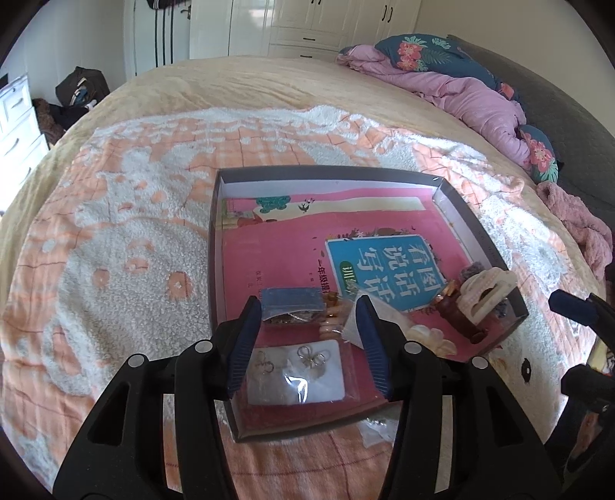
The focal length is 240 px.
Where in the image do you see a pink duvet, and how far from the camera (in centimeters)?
[481,96], 69.5 centimeters

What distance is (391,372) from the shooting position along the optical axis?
6.6cm

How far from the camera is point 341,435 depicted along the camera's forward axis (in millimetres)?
123

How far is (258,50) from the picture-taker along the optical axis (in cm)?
171.0

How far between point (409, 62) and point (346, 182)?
1163 mm

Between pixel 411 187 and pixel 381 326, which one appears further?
pixel 411 187

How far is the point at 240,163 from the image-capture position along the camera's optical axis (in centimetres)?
29.1

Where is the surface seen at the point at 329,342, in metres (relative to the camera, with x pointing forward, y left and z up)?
(0.140, -0.014, -0.061)

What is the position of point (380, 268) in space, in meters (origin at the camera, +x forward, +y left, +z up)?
(0.215, -0.069, -0.021)

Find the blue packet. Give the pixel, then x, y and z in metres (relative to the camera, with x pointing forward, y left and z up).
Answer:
(292, 306), at (0.151, 0.010, -0.040)

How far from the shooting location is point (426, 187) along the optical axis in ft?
0.99

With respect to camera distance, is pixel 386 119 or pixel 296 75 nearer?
pixel 386 119

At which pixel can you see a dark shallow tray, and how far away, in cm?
[214,246], 17.3 cm

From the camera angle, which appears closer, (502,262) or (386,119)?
(502,262)

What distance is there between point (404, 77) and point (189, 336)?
1.43 m

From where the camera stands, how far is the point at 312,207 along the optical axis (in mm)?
252

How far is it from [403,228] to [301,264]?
0.13 m

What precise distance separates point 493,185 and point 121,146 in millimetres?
733

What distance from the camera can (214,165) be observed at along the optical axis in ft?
0.92

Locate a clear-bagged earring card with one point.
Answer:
[296,369]

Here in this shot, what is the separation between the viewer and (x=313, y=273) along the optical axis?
202 millimetres
